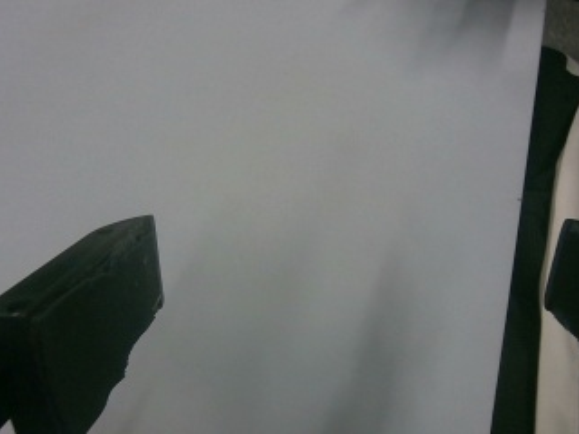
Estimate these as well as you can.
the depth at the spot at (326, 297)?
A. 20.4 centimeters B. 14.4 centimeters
A
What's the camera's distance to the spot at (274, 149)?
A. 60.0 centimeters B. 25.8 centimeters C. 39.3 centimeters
B
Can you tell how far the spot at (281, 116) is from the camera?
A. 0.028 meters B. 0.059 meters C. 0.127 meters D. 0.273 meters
D
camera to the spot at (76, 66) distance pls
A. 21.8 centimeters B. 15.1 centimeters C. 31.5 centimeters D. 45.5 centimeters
C
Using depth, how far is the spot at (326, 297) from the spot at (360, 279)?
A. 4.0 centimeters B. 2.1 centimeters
B
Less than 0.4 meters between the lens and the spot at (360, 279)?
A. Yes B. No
A
